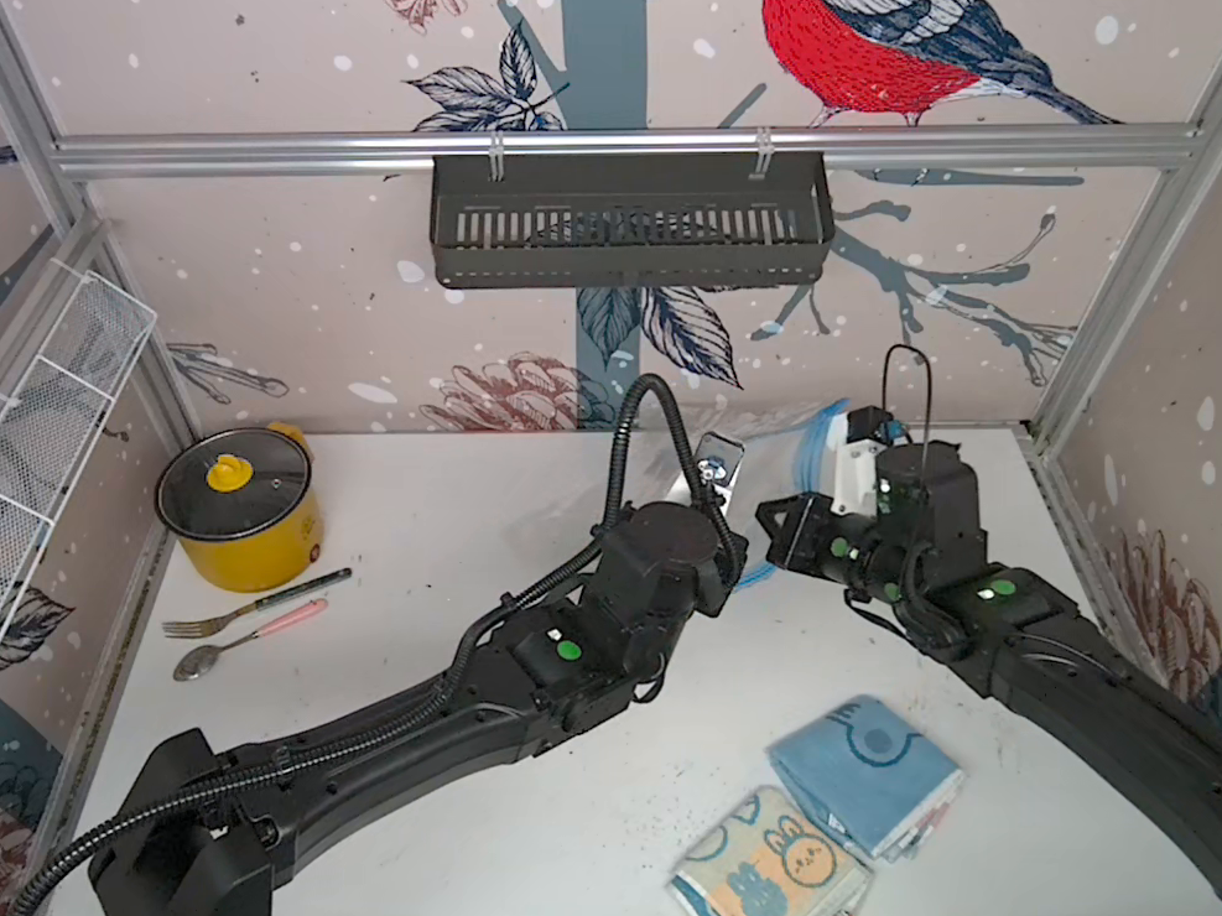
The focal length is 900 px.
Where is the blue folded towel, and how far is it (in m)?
(867, 770), 0.904 m
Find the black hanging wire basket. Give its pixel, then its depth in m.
(493, 228), 0.948 m
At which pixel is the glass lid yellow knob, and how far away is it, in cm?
(238, 482), 99.6 cm
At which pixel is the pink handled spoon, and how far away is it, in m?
(202, 657), 1.015 m
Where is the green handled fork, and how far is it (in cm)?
(177, 630), 102.9 cm
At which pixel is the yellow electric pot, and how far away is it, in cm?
(240, 503), 109.0 cm
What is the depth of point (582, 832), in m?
0.890
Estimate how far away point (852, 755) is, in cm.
91.0
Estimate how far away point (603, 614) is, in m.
0.583
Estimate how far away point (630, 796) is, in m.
0.906
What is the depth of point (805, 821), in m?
0.873
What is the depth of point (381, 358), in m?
1.187
